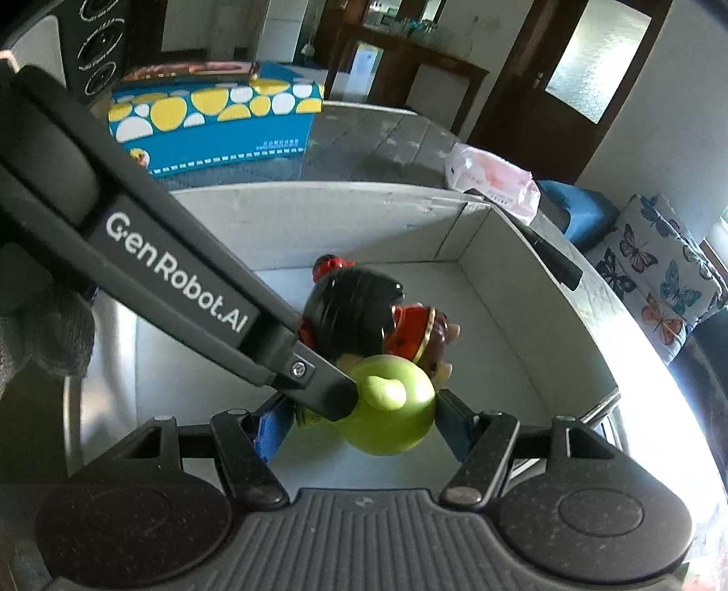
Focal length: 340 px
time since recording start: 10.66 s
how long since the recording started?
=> 10.66 s
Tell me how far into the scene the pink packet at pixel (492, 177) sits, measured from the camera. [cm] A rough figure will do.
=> About 37 cm
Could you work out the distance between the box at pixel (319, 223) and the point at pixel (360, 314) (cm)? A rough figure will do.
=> About 8 cm
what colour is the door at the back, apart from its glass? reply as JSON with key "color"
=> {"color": "brown"}
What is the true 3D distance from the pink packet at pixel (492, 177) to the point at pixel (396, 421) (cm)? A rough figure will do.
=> About 35 cm
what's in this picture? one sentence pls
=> A wrist or handheld camera view of a black gripper at a glossy green object, over an open white box with shiny figurine-like items in it, in a room with a door and a patterned cushion.
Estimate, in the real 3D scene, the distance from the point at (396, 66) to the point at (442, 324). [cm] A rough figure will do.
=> About 294 cm
